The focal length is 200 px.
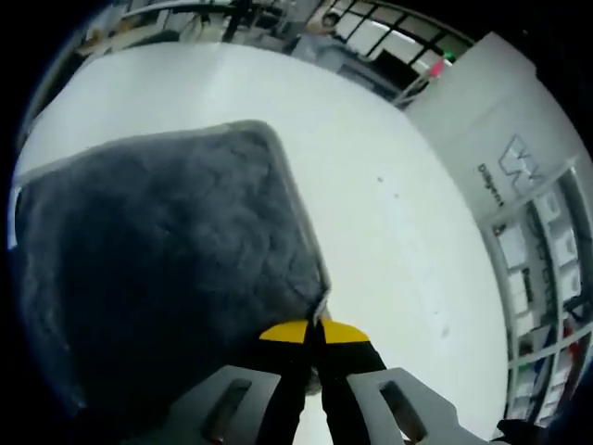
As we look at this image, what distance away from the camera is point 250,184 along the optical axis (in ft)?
0.433

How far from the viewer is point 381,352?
135mm

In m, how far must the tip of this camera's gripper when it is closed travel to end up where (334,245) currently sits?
0.056

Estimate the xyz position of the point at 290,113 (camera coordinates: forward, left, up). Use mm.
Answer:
(228, 26, 155)

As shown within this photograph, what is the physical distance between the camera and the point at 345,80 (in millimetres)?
500

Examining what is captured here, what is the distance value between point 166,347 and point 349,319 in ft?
0.416

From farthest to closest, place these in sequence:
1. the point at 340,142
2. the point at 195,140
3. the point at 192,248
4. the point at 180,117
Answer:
the point at 340,142
the point at 180,117
the point at 195,140
the point at 192,248

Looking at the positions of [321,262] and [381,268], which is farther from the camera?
[381,268]

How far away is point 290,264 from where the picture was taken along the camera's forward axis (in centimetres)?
12.5

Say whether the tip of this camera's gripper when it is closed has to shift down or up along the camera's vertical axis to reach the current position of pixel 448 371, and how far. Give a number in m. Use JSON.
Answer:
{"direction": "down", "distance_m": 0.135}

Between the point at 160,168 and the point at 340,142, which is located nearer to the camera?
the point at 160,168

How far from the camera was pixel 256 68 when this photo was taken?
0.266 m

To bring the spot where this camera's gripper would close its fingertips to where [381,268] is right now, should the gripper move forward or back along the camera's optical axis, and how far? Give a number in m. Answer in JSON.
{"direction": "forward", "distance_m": 0.049}

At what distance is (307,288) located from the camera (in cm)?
12.4

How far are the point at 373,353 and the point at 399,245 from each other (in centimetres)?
16.1

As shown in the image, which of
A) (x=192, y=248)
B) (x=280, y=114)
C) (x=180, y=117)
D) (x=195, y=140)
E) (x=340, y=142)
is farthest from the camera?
(x=340, y=142)

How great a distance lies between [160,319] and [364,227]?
0.185 m

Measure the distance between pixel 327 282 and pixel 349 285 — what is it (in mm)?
26

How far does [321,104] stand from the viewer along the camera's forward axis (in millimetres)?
288

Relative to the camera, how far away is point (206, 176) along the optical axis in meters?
0.117

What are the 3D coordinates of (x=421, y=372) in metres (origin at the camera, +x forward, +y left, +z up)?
(0.143, -0.118, -0.151)

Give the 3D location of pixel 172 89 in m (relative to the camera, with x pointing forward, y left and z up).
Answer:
(0.153, 0.173, 0.178)

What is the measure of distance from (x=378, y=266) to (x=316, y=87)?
1.197ft

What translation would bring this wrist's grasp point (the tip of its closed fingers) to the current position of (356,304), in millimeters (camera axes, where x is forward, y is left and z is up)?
(18, -26, -4)

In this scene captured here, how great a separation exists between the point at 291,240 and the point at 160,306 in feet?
0.308

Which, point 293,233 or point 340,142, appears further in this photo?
point 340,142

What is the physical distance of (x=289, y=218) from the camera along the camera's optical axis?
138mm
